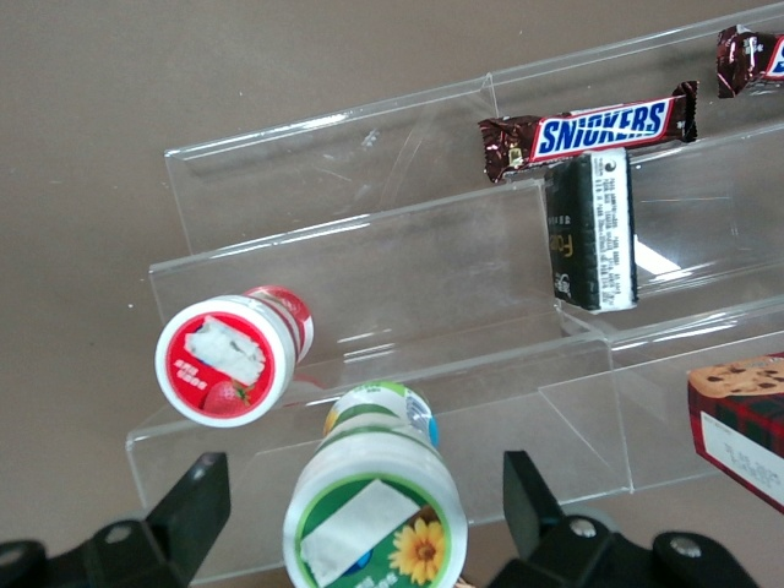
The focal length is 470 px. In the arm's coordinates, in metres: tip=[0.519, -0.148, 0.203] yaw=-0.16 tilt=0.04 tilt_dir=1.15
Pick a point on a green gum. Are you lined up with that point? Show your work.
Green gum: at (376, 504)
Where the gripper would land: (368, 456)
Error right in the image ≈ 0.004 m
Error up in the image ≈ -0.005 m
Image right, in the arm's axes = (cos(yaw), sin(yaw)) = (cos(-0.16), sin(-0.16)) = (0.987, -0.159)
Image up, in the arm's axes = (-sin(yaw), cos(yaw)) = (0.159, 0.987)
Move = error right · image right + error up · image up = 0.004 · (0.987, -0.159) + (-0.005) · (0.159, 0.987) = (0.003, -0.006) m
Goal = tip + move = (0.519, -0.148) + (0.003, -0.006) = (0.522, -0.154) m
Distance to move = √(0.003² + (-0.006)²) = 0.007 m
Lined up (within 0.02 m)? 0.007 < 0.02, so yes
